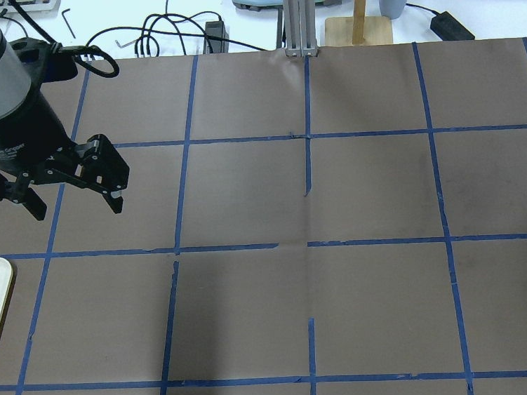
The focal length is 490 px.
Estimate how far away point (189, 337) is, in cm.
82.6
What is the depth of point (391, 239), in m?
0.878
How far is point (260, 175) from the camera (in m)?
0.949
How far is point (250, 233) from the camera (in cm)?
90.2
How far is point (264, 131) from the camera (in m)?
0.992
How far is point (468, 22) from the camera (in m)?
1.187
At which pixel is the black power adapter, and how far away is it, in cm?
(448, 28), 115.7 cm
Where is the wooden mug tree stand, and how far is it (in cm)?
(359, 29), 114.2 cm
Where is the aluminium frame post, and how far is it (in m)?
(299, 16), 0.972 m
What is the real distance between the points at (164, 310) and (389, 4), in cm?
88.3
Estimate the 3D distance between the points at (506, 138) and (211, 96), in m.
0.604
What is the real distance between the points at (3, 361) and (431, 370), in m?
0.711
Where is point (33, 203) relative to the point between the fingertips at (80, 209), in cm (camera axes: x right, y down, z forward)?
-4.5, -0.5, -1.9
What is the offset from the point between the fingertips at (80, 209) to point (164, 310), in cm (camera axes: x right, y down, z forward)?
2.3, 15.1, 27.3
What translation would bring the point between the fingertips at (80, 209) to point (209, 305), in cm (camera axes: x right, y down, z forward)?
10.1, 14.2, 27.2
